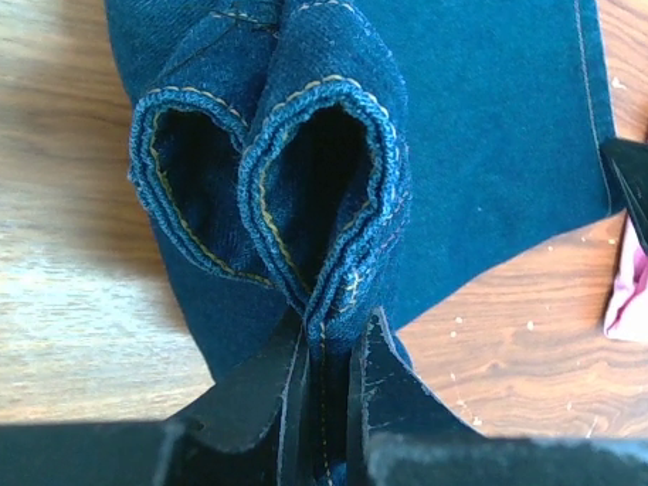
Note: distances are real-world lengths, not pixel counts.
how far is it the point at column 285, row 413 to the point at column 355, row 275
3.5 centimeters
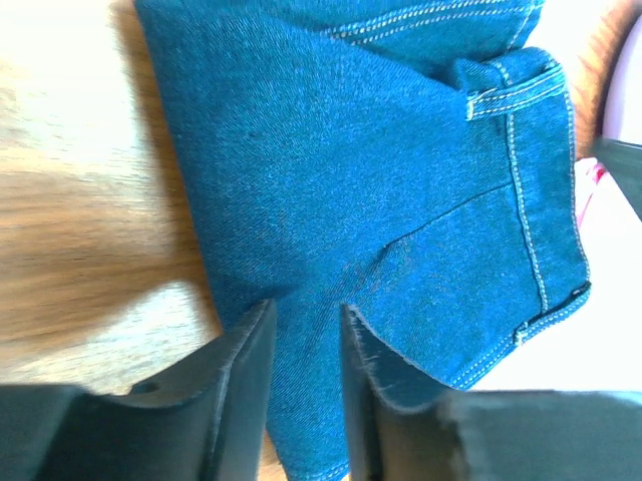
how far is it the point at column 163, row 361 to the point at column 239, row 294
4.8 centimeters
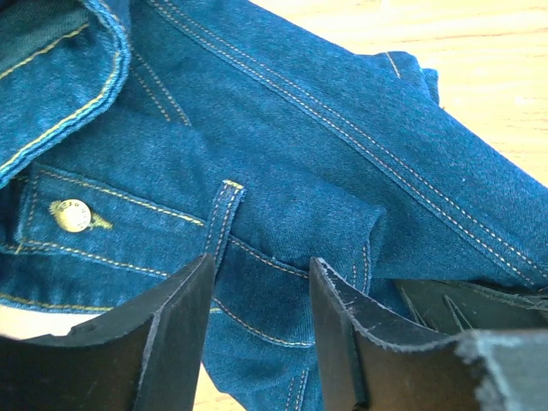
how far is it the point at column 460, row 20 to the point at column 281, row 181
20.7 centimeters
